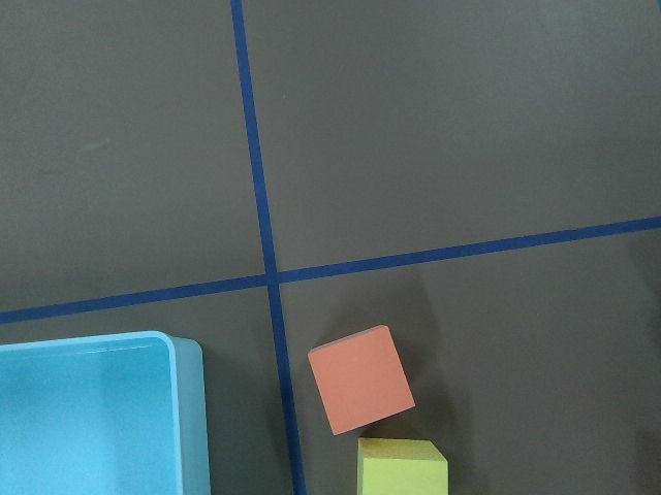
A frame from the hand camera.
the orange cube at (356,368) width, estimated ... 0.062 meters
